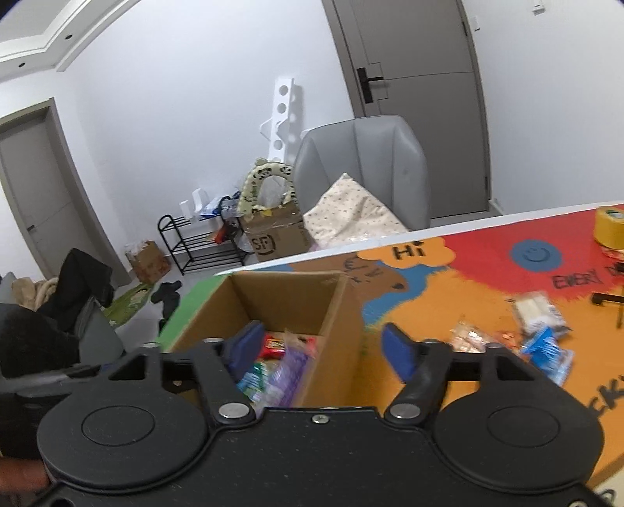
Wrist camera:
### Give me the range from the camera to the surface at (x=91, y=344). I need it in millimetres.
~1151 mm

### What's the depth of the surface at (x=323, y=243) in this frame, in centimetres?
~98.6 cm

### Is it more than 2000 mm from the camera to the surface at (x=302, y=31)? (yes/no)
No

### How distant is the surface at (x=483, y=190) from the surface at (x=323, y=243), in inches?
~59.3 in

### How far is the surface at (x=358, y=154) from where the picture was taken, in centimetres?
~100.1 cm

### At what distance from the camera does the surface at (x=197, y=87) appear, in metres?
~1.623 m

